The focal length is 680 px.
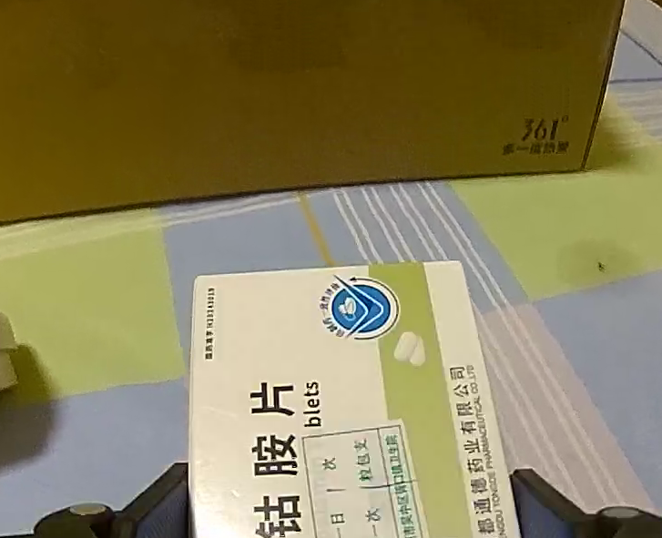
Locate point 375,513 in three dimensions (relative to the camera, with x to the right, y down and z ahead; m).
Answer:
(0.008, 0.047, 0.125)

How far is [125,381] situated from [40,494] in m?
0.055

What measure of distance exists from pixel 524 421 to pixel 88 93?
0.717 feet

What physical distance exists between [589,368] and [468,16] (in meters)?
0.153

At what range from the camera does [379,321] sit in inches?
5.97

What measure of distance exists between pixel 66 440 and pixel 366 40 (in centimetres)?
19.6

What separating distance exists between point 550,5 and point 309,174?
13.6 cm

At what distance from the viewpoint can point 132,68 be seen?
265 mm

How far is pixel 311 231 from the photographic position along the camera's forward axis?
0.307 metres

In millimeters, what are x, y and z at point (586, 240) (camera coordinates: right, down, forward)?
(120, -14, 304)

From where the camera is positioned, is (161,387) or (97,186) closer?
(161,387)

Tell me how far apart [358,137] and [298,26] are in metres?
0.064

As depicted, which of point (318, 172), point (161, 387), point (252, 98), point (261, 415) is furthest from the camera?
point (318, 172)

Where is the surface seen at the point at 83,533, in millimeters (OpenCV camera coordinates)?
(-36, 38, 89)

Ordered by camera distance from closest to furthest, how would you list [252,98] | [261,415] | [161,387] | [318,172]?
[261,415] → [161,387] → [252,98] → [318,172]

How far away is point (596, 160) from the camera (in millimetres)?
352

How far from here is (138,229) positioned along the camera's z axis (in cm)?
30.9

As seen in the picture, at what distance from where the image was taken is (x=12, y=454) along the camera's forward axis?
22.0 cm

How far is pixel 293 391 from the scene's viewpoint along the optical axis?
0.460 feet

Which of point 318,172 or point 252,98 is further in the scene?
point 318,172

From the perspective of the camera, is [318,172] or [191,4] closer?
[191,4]

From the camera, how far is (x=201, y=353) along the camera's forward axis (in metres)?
0.146

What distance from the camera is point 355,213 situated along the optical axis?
12.50 inches
